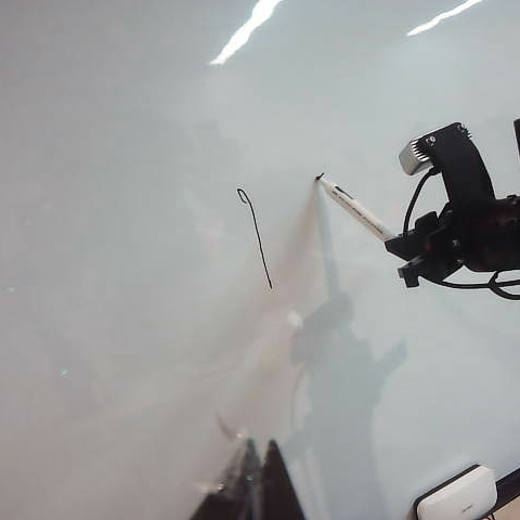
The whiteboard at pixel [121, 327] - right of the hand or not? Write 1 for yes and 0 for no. 0
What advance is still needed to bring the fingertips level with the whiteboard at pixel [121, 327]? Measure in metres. 0.334 m along the approach axis.
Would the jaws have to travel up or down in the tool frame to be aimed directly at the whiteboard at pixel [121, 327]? Go down.
